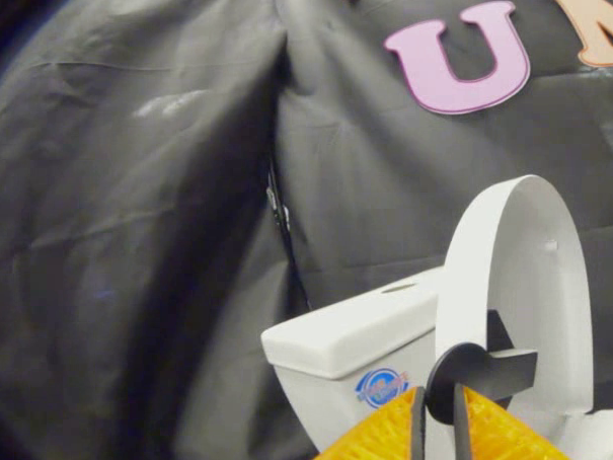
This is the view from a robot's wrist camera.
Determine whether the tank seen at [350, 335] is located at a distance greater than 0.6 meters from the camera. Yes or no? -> No.
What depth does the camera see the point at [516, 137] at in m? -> 0.529 meters.
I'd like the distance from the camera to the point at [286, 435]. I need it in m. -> 0.524 meters.
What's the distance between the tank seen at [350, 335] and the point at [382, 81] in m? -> 0.666 meters.
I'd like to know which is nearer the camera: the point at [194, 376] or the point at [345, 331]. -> The point at [345, 331].
